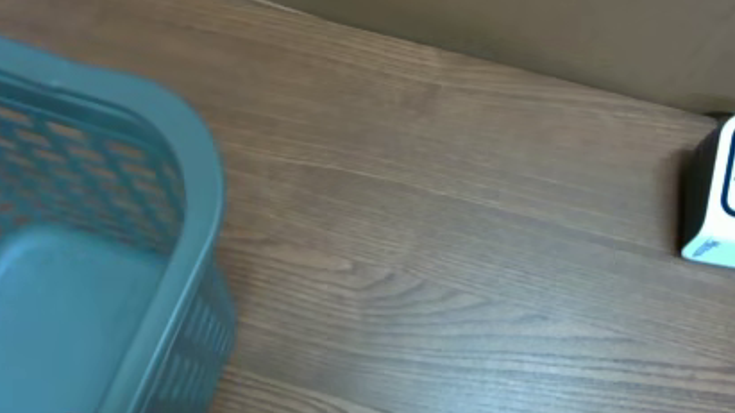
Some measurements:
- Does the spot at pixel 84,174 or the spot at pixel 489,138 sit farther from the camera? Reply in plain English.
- It's the spot at pixel 489,138.
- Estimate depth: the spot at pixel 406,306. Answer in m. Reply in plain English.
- Somewhere near 0.533 metres.
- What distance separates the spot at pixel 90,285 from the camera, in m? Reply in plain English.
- Looks like 0.517 metres.
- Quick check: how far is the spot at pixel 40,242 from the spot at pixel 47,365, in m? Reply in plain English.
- Looks like 0.110 metres.
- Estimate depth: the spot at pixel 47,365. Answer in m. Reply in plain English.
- It's 0.492 metres away.
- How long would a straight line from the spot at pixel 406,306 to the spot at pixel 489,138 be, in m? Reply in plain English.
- ~0.196 metres
